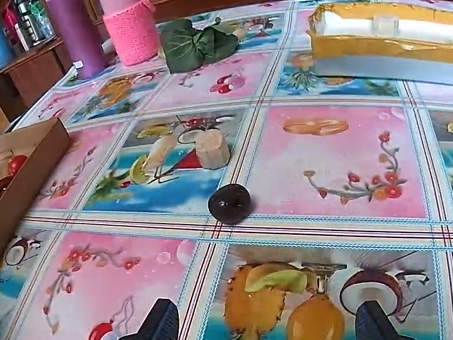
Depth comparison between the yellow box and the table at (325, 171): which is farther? The yellow box
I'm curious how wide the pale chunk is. About 2.5 centimetres
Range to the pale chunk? About 23.7 centimetres
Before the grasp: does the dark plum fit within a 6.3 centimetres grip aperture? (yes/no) Yes
